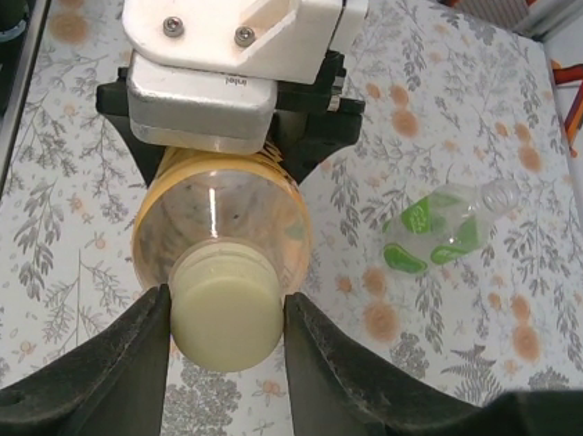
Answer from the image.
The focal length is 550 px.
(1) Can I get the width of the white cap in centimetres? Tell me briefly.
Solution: About 2.8 cm, judging by the image.
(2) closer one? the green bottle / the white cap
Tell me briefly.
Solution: The white cap, it seems.
